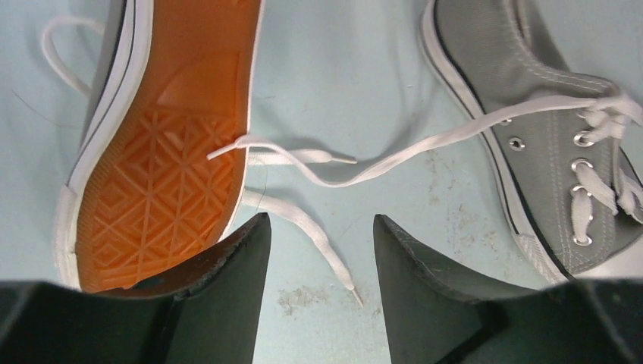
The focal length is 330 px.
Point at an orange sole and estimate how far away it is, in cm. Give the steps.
Pixel: (161, 195)
Opposite edges: (119, 126), (243, 171)
Size in the image = √((243 − 119)² + (171 − 126)²) = 132 px
Real size ≈ 7.3 cm
Distance = focal length × real size ÷ size in the image = 330 × 7.3 ÷ 132 = 18.2 cm
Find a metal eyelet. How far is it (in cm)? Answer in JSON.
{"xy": [516, 144], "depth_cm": 19.0}
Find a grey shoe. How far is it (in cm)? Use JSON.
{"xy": [568, 181], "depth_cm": 18.4}
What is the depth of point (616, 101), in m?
0.16
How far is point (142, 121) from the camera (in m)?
0.15
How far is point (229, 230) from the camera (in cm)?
21.4
